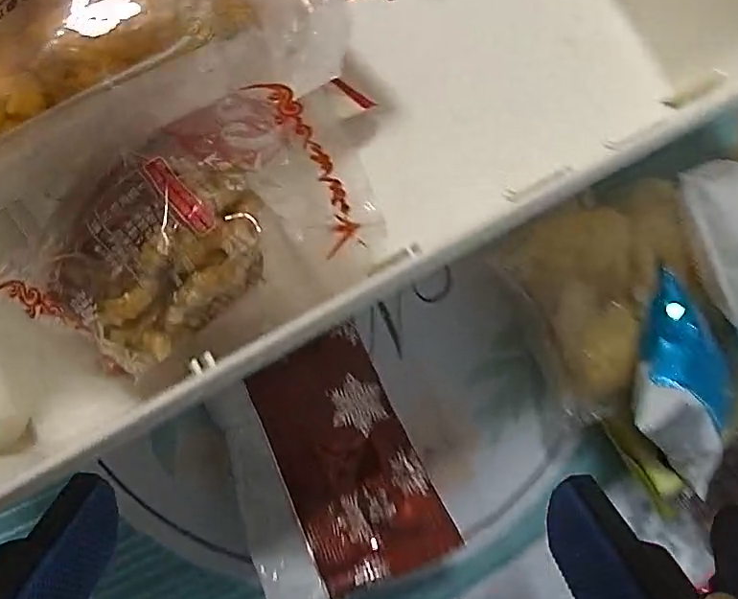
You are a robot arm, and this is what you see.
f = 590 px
(1) Is the surface at [484, 43] at less than 0.09m from the camera?
Solution: no
(2) Does the surface at [473, 324] fall at a range of less than 0.1m from the camera?
Solution: no
(3) Is the surface at [260, 409] less than 0.09m from the camera?
Solution: no
(4) The surface at [566, 216] or the surface at [535, 34], which one's closer?
Solution: the surface at [566, 216]
(5) Between the surface at [566, 216] and the surface at [147, 504], what's the distance?
Solution: 0.150m
(6) Seen from the camera, which is farther off, the surface at [147, 504] or the surface at [416, 29]?
Solution: the surface at [416, 29]
